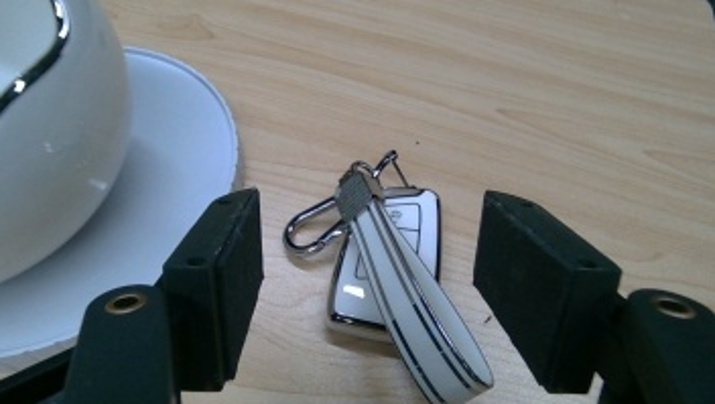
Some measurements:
Compared with the metal clip located at 315,228, is the white car key located at 388,260 closer to the camera?
yes

What's nearer the camera in this picture, the spot at 309,260 or the spot at 665,31?
the spot at 309,260

closer to camera: the spot at 612,234 or the white strap located at 413,305?
the white strap located at 413,305

Estimate depth: the spot at 395,155.
approximately 21.1 cm

Check if the spot at 200,331 is closer to camera than the spot at 622,41.
yes

Looking at this photo, what's the depth of the spot at 437,141?
approximately 22.7 cm

